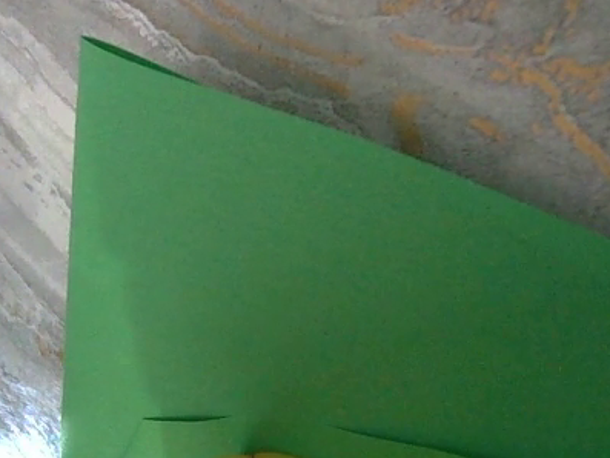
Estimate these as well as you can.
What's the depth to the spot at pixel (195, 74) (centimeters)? approx. 8.5 centimetres
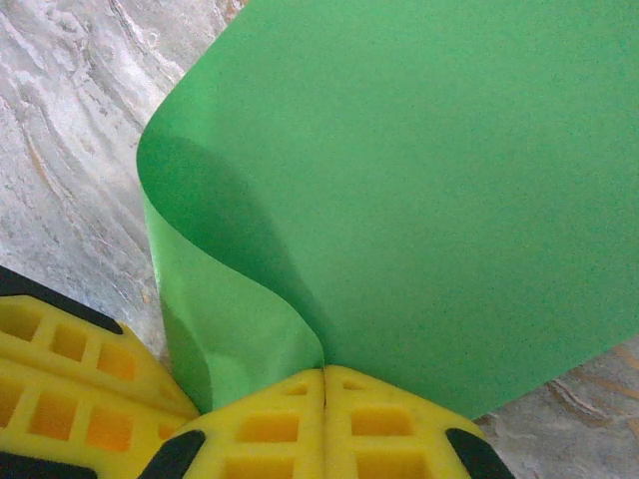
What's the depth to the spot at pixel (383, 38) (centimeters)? approx. 7.9 centimetres
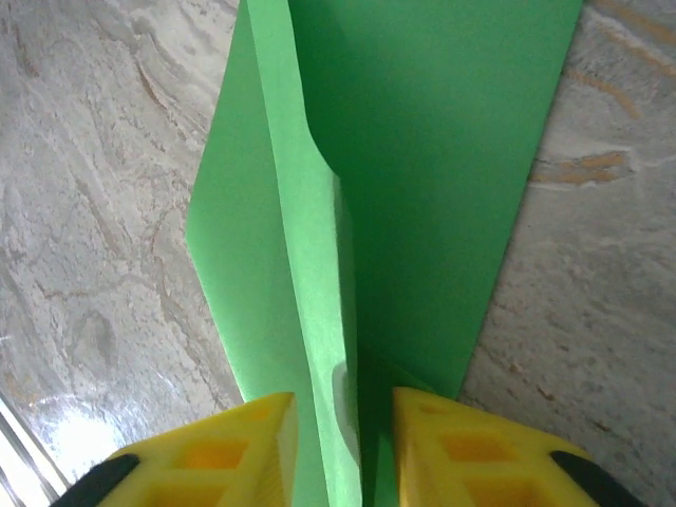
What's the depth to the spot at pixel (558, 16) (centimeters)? approx. 8.0 centimetres
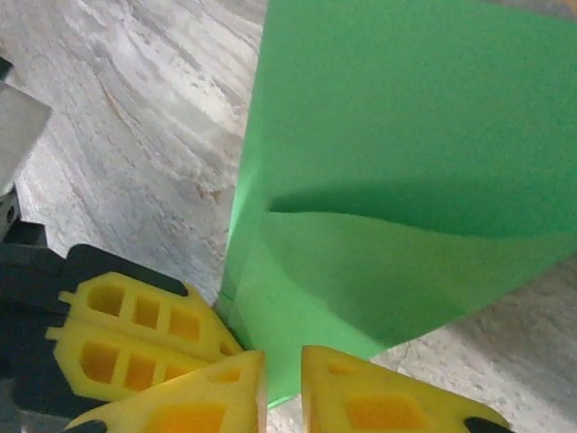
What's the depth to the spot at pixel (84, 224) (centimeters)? approx. 21.4 centimetres
